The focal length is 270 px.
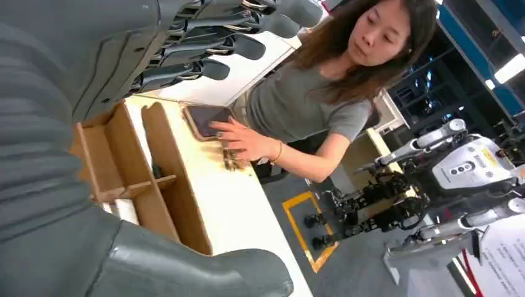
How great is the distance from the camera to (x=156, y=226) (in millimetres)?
267

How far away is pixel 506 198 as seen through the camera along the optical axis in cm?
153.3

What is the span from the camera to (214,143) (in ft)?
1.85

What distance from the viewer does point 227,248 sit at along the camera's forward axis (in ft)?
1.50
